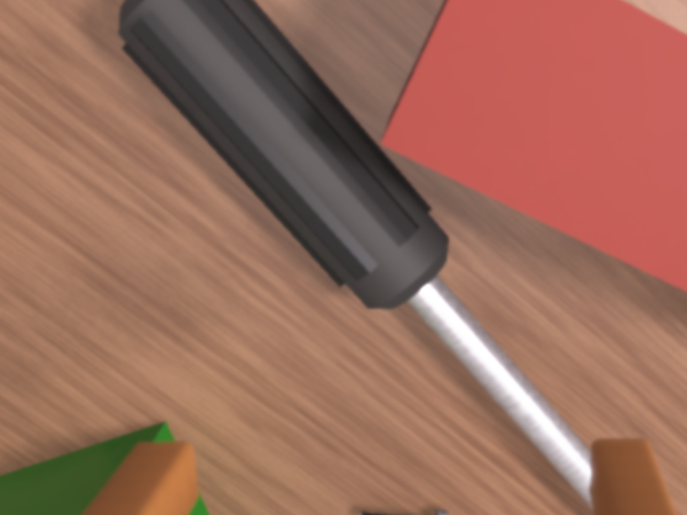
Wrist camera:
Let me know the depth of the screwdriver at <320, 173>.
Answer: It's roughly 16.7 centimeters from the lens.
Quick sanity check: the point at <442, 348> more than 40 centimeters out from the camera? Yes or no?
Answer: No
distance camera the point at <483, 412>
Answer: The point at <483, 412> sits about 20.2 centimeters away.
The screwdriver at <320, 173> and the point at <313, 414>: distance?
Answer: I'd say 6.5 centimeters.
How far does the camera sit from the point at <267, 293>?
Answer: The camera is 19.9 centimeters from the point at <267, 293>.
Based on this photo, what's the distance between the point at <212, 471> and the point at <206, 228>?
Answer: Close to 5.8 centimeters.
